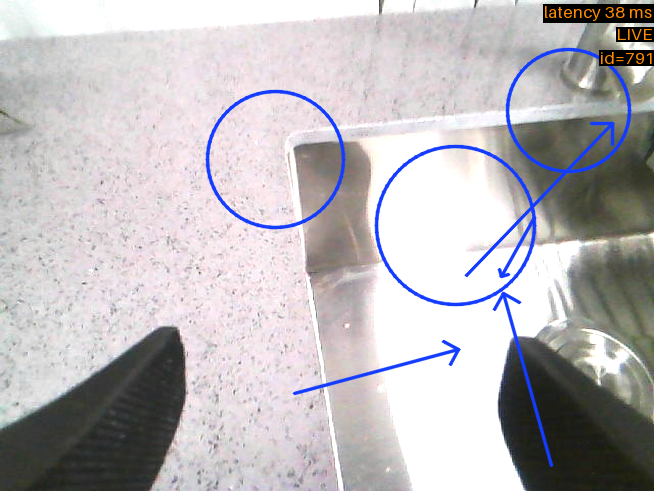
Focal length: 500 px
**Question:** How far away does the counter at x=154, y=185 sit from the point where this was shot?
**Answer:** The picture puts the counter at x=154, y=185 at a depth of 0.382 m.

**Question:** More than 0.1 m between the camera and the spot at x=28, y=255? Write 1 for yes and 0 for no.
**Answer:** 1

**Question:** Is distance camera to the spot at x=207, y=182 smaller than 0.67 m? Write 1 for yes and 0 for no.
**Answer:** 1

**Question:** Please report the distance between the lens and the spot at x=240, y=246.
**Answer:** The spot at x=240, y=246 has a depth from the camera of 0.348 m.

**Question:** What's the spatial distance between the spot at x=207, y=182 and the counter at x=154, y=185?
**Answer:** As the crow flies, the spot at x=207, y=182 to the counter at x=154, y=185 is 0.040 m.

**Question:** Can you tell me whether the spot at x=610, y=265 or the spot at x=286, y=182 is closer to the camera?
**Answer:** Checking the spot at x=610, y=265 against the spot at x=286, y=182, the one with less depth is the spot at x=286, y=182.

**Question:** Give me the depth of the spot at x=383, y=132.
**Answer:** Measured from the camera, the spot at x=383, y=132 is 0.436 m away.

